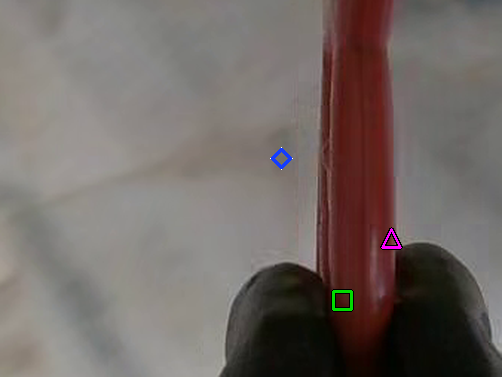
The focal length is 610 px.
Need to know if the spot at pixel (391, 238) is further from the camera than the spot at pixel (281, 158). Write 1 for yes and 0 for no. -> 0
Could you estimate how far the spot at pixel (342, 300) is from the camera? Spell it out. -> Seven centimetres
